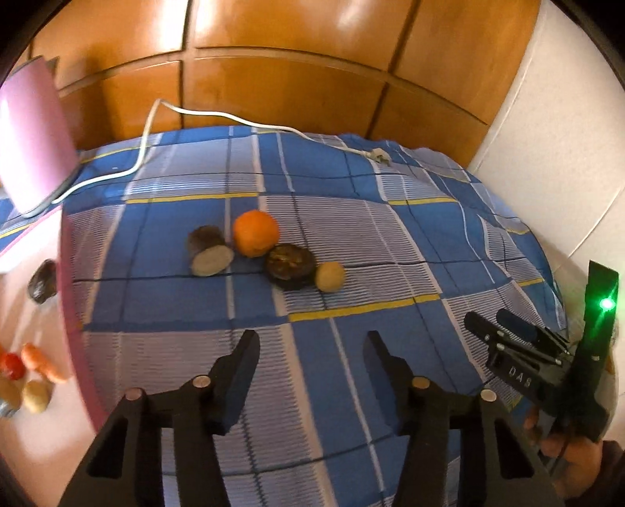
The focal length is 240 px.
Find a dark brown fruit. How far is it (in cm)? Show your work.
Location: (289, 265)
Opposite edges: (264, 266), (316, 266)
Apparent size = 316 - 264 = 52 px
Physical size ~ 4.2 cm
Distance from the camera = focal length * physical size / apparent size = 240 * 4.2 / 52 = 19.4 cm
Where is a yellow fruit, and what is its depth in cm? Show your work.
Location: (331, 273)
Opposite edges: (315, 277), (345, 277)
Apparent size = 345 - 315 = 30 px
Physical size ~ 2.5 cm
Distance from the camera = focal length * physical size / apparent size = 240 * 2.5 / 30 = 20.0 cm
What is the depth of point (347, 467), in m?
0.119
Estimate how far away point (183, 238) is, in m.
0.207
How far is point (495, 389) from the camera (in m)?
0.165
